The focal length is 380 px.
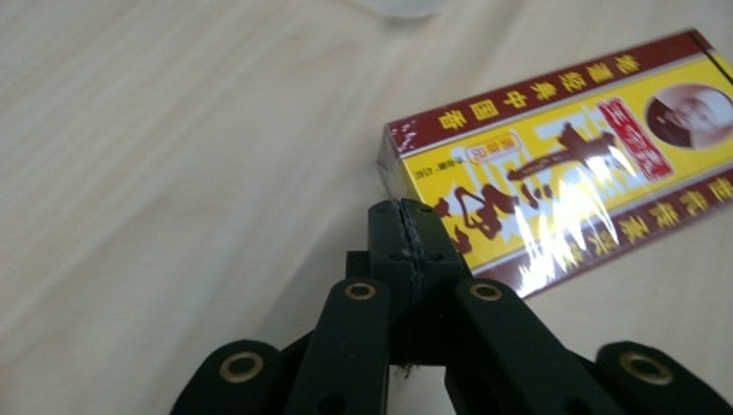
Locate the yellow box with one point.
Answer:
(555, 156)

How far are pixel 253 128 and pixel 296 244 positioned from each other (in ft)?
0.145

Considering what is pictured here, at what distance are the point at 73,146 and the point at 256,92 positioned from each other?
6.2cm

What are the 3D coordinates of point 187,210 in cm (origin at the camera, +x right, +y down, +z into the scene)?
(-5.7, 0.1, 11.9)

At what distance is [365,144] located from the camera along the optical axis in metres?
0.131

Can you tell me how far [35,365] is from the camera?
101 mm

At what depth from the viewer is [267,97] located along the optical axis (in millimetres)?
134

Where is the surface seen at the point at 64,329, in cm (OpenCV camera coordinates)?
(-8.5, 3.4, 10.5)

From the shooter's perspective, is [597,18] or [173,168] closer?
[173,168]

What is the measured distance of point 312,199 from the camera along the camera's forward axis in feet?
0.403

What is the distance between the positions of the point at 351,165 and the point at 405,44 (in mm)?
56

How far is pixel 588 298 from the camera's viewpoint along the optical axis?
0.388 ft

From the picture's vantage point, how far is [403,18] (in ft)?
0.494

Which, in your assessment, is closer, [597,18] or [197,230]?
[197,230]

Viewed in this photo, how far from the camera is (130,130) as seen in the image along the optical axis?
0.126 metres

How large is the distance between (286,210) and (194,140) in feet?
0.132

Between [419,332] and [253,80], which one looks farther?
[253,80]

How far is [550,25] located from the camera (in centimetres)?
15.5
